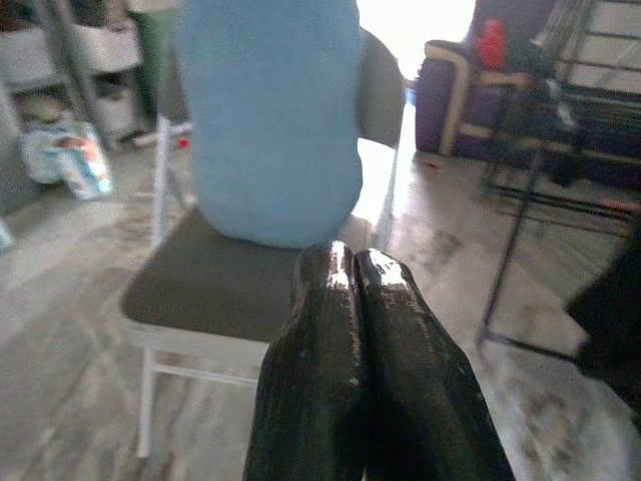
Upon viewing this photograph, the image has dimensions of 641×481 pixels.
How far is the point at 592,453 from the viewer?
87.0 cm

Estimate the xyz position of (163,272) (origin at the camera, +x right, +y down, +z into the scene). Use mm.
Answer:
(-254, 54, 645)

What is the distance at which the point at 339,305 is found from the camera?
0.068m

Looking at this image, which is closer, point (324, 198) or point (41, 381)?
point (324, 198)

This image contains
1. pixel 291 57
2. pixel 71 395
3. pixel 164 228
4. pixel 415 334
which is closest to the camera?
pixel 415 334

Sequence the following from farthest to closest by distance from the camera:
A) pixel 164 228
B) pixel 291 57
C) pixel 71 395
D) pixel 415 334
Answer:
pixel 71 395 > pixel 164 228 > pixel 291 57 > pixel 415 334

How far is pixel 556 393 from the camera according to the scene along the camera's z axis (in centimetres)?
97.5

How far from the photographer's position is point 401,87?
66.5cm

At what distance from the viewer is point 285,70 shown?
60.7 centimetres

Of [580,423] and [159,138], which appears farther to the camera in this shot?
[580,423]

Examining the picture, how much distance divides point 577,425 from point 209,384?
2.714 ft

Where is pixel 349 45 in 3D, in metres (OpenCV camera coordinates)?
(0.034, -0.279, 0.597)

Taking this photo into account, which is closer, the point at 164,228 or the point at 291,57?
the point at 291,57

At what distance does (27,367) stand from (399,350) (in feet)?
3.779

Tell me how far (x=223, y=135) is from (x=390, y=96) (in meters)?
0.273

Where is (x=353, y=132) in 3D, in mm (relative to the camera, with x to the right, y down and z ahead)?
(43, -164, 641)

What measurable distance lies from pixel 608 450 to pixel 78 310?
1.295 meters

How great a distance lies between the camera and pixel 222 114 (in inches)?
25.09

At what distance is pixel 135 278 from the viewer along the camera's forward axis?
24.99 inches

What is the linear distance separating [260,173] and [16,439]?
0.740m

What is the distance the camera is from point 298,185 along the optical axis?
0.655 metres

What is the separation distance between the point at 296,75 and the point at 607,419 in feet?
3.272

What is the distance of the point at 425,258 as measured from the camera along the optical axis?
1331mm
